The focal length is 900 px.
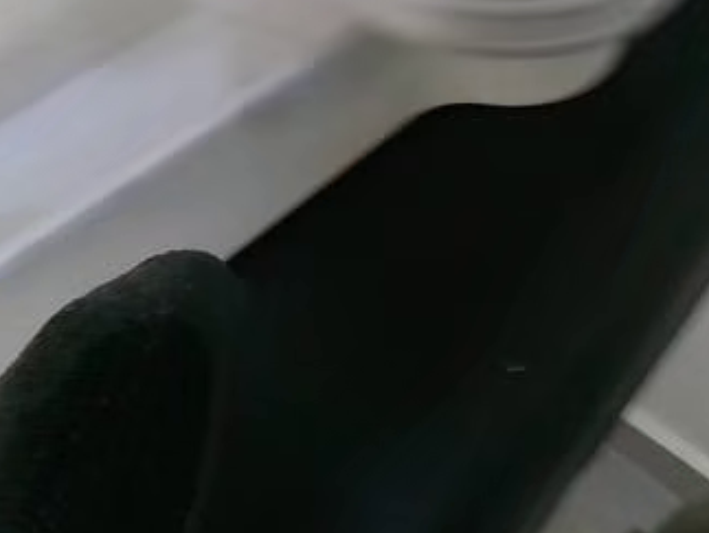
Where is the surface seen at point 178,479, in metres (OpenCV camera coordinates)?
(-0.016, 0.019, 0.088)

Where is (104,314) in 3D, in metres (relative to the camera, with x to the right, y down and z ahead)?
(-0.022, 0.004, 0.083)

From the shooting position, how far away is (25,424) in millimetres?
71

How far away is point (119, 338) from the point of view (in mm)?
80

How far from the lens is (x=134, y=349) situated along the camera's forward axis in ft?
0.264

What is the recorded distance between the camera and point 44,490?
0.220 feet

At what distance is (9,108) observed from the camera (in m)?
0.165

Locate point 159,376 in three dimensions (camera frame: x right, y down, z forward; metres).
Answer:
(-0.017, 0.009, 0.082)

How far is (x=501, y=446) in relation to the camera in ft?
0.530

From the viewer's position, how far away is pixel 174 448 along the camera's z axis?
0.086m

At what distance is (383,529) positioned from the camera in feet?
0.489

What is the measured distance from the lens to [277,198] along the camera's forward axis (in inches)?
6.86
